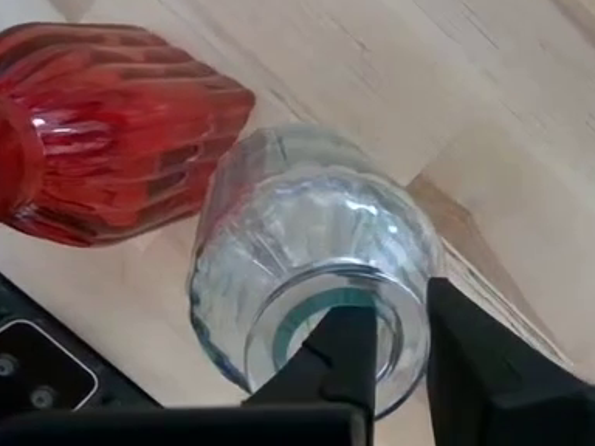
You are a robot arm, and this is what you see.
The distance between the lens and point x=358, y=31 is 7 inches.
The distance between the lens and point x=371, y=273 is 4 inches.
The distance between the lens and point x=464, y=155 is 7 inches.
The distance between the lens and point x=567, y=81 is 6 inches.
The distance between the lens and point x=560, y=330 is 7 inches.
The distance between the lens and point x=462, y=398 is 3 inches.
